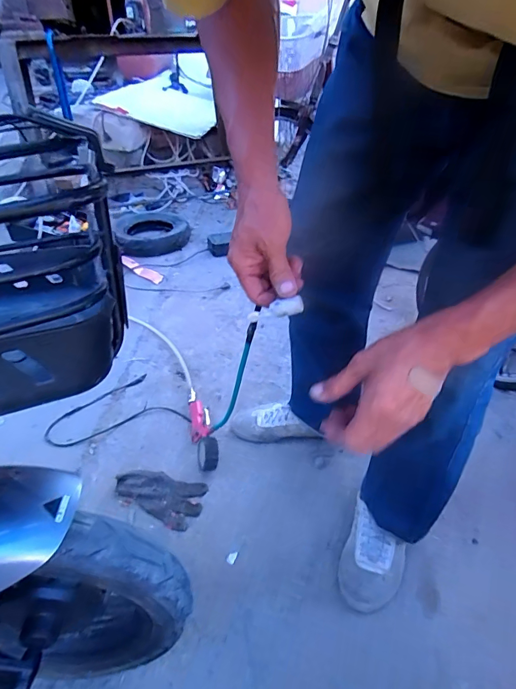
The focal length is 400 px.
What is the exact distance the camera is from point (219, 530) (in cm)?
78.1

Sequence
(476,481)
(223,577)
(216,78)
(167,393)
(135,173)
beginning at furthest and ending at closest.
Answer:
(135,173)
(167,393)
(476,481)
(223,577)
(216,78)

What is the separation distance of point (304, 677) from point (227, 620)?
14.1 cm

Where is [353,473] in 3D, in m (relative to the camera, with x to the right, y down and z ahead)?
(0.209, 0.283, 0.885)

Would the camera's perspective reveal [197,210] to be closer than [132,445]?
No

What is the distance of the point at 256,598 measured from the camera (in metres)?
0.691

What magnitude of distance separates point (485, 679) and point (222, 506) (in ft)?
1.638

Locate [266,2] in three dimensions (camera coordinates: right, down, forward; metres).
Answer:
(0.008, -0.334, 0.393)

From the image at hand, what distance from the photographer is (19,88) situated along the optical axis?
4.725ft

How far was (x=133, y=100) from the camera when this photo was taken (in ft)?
6.566

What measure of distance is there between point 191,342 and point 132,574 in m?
0.807

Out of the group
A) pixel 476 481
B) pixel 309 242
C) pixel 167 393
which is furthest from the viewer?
pixel 167 393

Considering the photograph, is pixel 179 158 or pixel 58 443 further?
pixel 179 158

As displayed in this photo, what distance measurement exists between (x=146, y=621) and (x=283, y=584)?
0.893ft

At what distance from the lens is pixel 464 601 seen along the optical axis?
0.699 m

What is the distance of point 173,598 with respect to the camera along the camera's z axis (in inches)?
19.02

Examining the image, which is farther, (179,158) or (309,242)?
(179,158)

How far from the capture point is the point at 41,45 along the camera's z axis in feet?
4.775

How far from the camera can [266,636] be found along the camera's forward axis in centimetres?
64.1

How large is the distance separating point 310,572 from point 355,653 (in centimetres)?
13.2

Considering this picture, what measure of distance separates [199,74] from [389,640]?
2.535 meters

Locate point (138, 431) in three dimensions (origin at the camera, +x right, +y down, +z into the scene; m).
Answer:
(-0.280, 0.204, 0.944)

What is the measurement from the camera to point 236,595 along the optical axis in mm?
694
